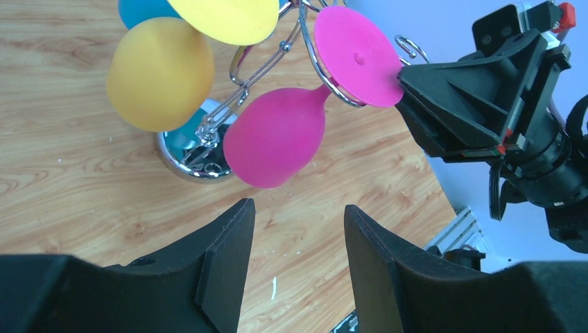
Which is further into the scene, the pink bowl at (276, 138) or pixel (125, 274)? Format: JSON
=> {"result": "pink bowl at (276, 138)"}
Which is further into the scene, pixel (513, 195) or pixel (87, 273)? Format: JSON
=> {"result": "pixel (513, 195)"}
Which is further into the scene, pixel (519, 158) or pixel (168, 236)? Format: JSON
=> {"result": "pixel (168, 236)"}
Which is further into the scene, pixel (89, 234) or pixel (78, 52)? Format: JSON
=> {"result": "pixel (78, 52)"}
